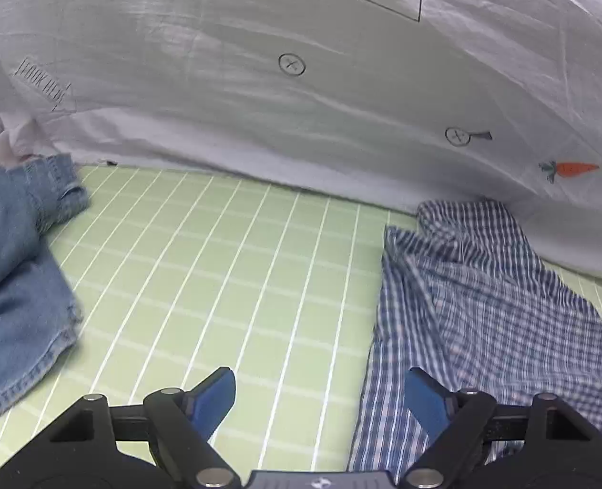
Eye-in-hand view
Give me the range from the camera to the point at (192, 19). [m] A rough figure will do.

0.32

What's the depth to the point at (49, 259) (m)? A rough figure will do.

0.32

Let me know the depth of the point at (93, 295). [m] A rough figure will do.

0.31

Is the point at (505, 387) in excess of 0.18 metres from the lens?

yes

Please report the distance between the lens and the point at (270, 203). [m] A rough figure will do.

0.43

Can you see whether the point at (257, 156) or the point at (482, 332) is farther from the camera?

point at (257, 156)

